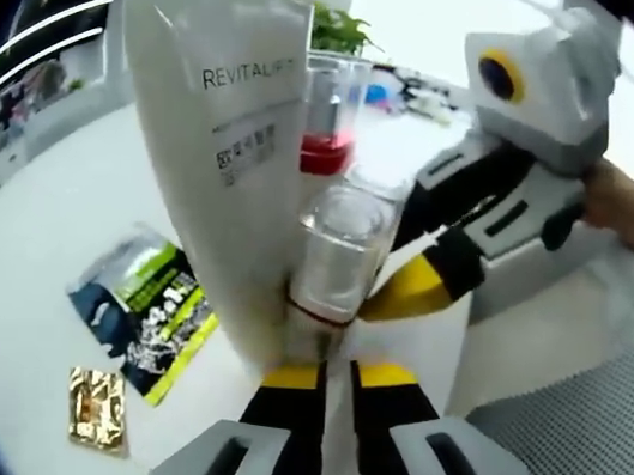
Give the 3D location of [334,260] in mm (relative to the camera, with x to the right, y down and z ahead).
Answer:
(5, 7, 77)

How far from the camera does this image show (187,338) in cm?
15.3

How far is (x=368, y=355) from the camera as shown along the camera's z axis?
161 millimetres

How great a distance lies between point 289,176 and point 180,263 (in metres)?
0.171

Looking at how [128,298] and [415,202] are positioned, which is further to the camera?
[128,298]

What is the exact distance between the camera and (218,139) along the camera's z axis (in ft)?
0.144

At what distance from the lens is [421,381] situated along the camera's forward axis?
0.148 m

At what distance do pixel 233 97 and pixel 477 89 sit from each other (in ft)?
0.409

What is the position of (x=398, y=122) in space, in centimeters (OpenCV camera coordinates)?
(22.0, -32.1, 62.8)

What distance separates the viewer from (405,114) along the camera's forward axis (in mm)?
741

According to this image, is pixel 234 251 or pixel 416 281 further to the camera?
pixel 416 281

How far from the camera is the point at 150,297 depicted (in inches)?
6.64

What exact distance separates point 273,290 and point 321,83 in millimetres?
77

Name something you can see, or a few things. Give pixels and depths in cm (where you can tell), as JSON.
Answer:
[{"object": "worktop", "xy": [18, 257]}, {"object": "white tube", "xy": [222, 162], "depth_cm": 4.8}]

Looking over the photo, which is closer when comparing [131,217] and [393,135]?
[131,217]

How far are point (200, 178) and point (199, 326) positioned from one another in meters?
0.150

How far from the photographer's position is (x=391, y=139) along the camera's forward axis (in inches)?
19.67

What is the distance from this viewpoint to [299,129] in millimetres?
70
